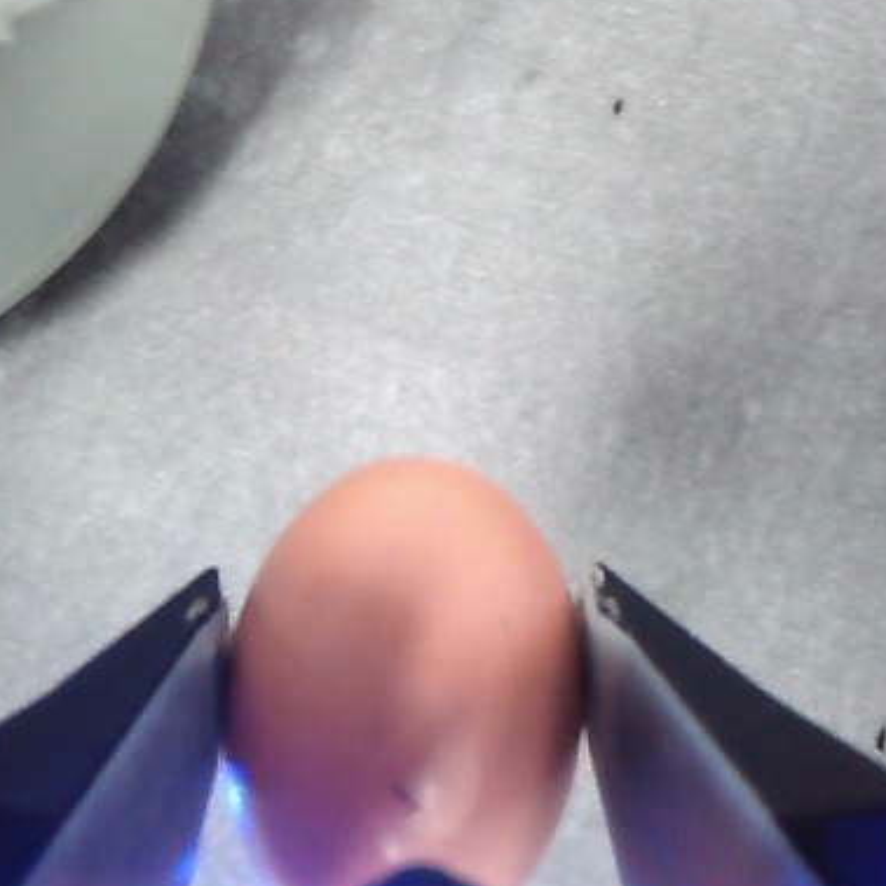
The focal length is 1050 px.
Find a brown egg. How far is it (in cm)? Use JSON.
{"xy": [404, 678], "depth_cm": 11.4}
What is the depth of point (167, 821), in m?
0.113
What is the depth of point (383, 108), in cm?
28.4
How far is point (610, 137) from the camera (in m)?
0.276
